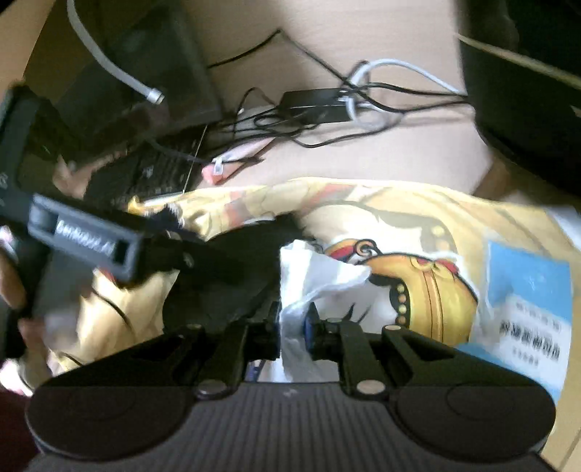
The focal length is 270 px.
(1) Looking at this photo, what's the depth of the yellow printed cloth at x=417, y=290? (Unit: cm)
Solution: 18.1 cm
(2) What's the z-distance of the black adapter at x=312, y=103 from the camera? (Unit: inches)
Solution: 14.4 in
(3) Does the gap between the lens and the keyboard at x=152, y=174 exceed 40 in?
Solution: No
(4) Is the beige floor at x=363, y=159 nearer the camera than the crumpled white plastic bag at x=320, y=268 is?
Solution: No
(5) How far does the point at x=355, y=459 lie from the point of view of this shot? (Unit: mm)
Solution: 33 mm
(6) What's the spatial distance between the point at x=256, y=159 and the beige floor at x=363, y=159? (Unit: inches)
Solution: 6.0 in
